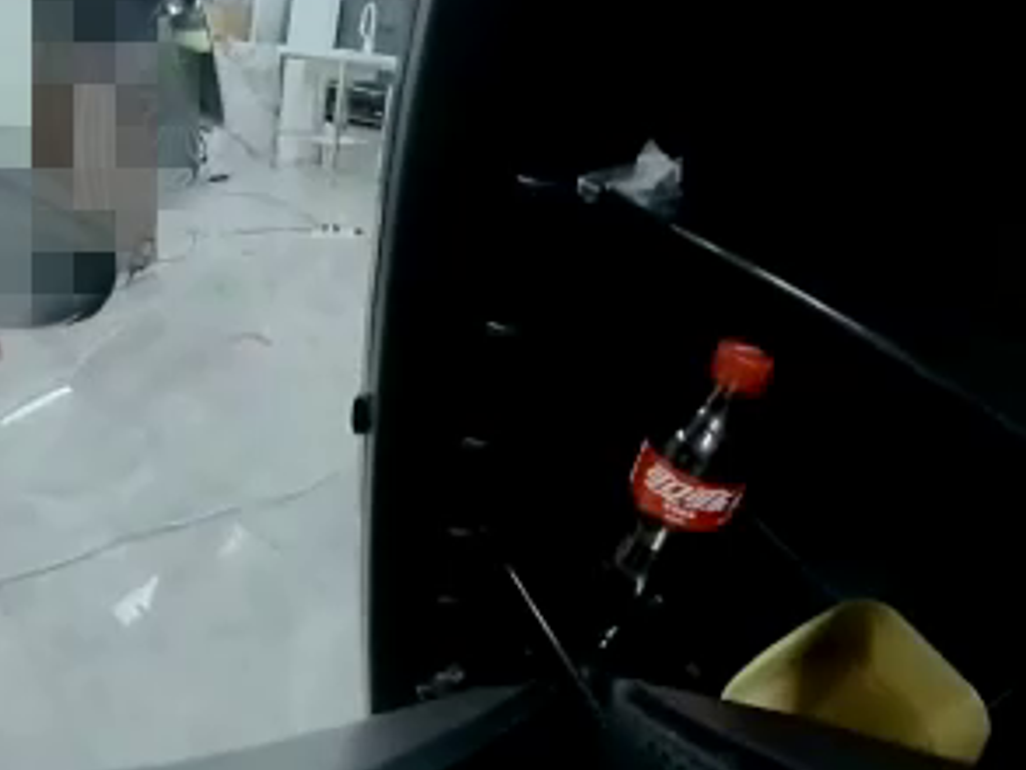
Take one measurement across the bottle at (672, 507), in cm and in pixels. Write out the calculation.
Actual size ≈ 4.7 cm
Endpoints: (635, 499), (727, 521)
Size in the image = √((727 - 635)² + (521 - 499)²) = 95 px
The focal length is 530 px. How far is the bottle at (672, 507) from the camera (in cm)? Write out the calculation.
Distance = focal length · actual size / size in the image = 530 · 4.7 / 95 = 26.2 cm
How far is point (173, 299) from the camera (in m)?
1.410
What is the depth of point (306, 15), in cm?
300.7
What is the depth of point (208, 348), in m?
1.241
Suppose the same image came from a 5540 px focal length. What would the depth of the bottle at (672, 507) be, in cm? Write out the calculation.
Distance = focal length · actual size / size in the image = 5540 · 4.7 / 95 = 274.1 cm
